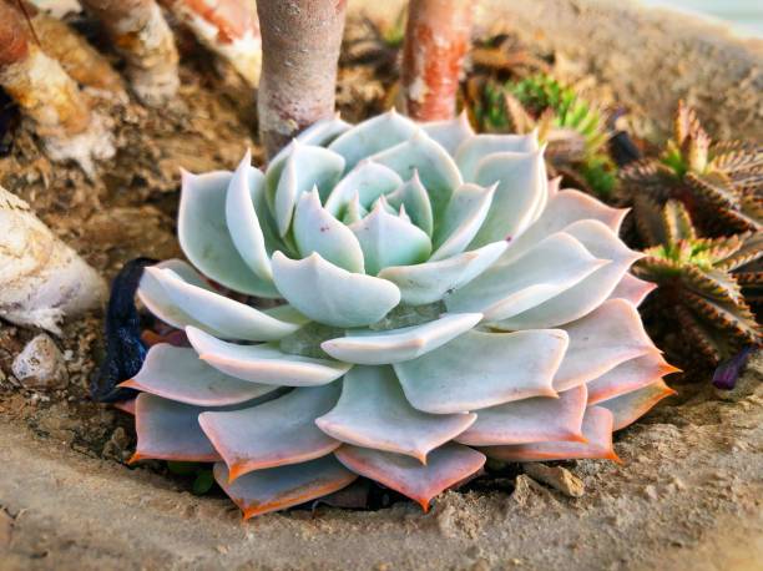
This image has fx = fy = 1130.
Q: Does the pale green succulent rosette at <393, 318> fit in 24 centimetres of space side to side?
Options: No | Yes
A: Yes
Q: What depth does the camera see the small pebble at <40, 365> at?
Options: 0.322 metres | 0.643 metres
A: 0.322 metres
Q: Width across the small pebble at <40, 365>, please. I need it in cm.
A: 1.4 centimetres
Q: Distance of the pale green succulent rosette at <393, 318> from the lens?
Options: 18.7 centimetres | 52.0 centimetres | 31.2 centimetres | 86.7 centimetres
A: 31.2 centimetres
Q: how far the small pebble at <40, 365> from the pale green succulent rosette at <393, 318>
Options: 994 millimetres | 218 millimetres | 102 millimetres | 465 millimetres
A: 102 millimetres
